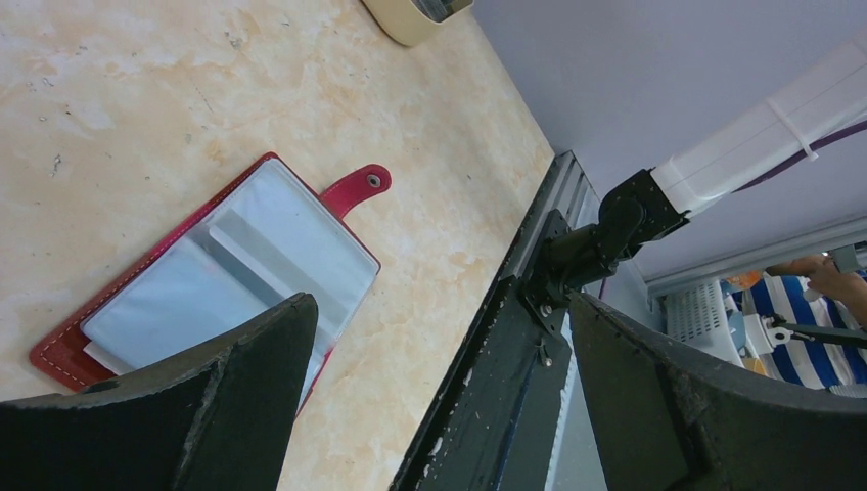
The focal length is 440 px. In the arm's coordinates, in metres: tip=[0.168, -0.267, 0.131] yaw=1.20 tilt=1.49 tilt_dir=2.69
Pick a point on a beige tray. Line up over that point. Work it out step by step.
Beige tray: pixel (405, 23)
Spot straight below the gripper: (266, 380)
Gap right in the picture ≈ 0.042 m
Gap up in the picture ≈ 0.341 m
Picture right, in the arm's axes = (cos(yaw), sin(yaw)) = (cos(1.20), sin(1.20)) = (0.362, 0.932)
Picture up, in the arm's axes = (-sin(yaw), cos(yaw)) = (-0.932, 0.362)
Move = gap right × picture right + gap up × picture up = 0.042 × (0.362, 0.932) + 0.341 × (-0.932, 0.362) = (-0.303, 0.163) m
Goal = tip + move = (0.168, -0.267) + (-0.303, 0.163) = (-0.135, -0.104) m
Distance to move = √((-0.303)² + 0.163²) = 0.344 m
Lined up before the move (within 0.02 m)? 0.344 ≥ 0.02, so no
